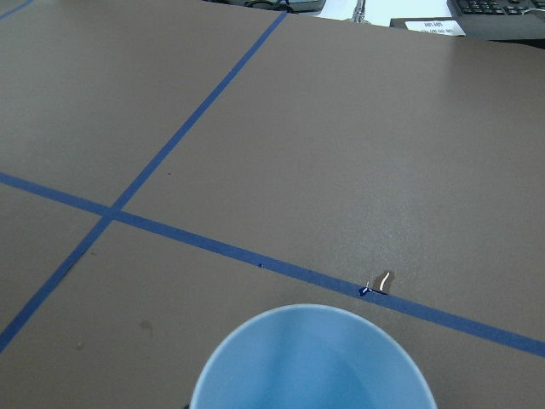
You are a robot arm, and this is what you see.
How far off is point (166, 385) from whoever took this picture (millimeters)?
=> The estimated depth of point (166, 385) from the camera is 235 millimeters.
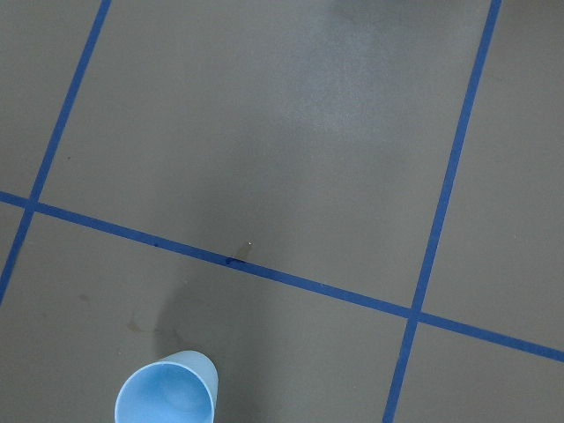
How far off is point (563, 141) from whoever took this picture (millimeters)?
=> The estimated depth of point (563, 141) from the camera is 412 millimeters.
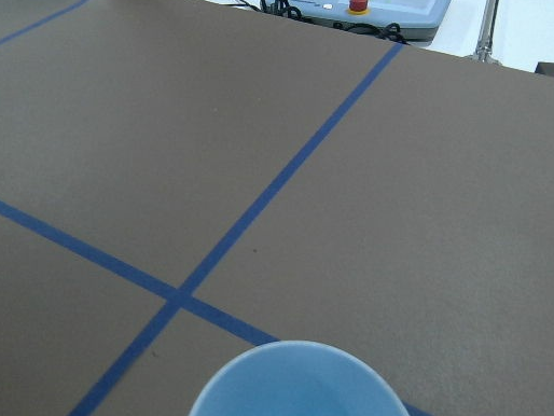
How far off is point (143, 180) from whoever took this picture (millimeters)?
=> The estimated depth of point (143, 180) from the camera is 387 millimeters.
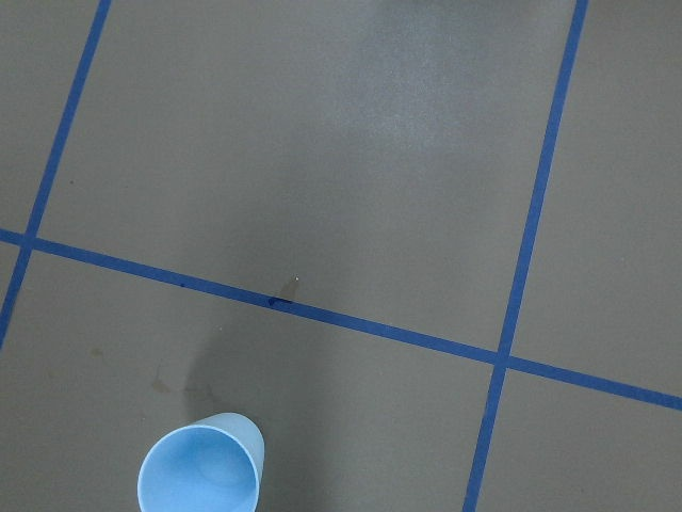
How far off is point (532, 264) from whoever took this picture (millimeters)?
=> The estimated depth of point (532, 264) from the camera is 398 millimeters.
